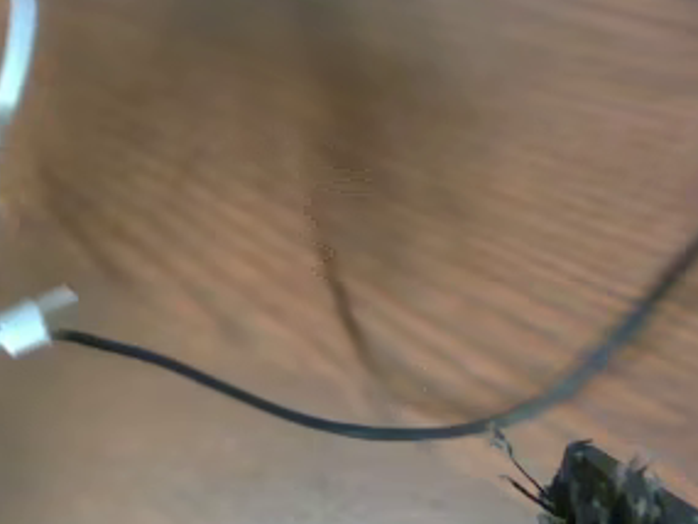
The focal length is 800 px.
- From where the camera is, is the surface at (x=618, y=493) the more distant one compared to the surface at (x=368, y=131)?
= No
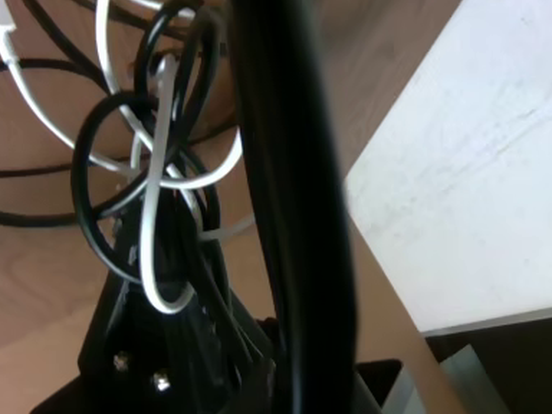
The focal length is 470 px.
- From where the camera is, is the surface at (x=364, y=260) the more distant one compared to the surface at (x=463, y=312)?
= Yes
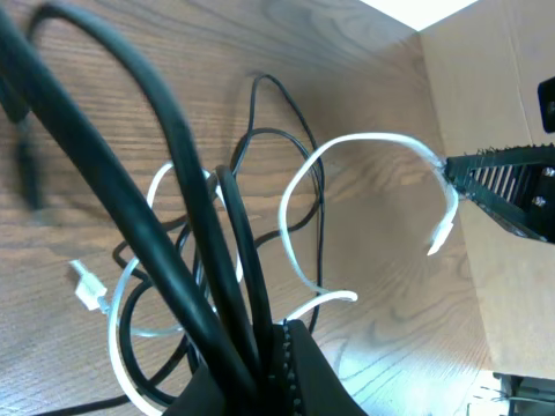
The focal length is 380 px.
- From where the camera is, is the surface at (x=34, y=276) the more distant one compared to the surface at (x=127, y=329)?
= No
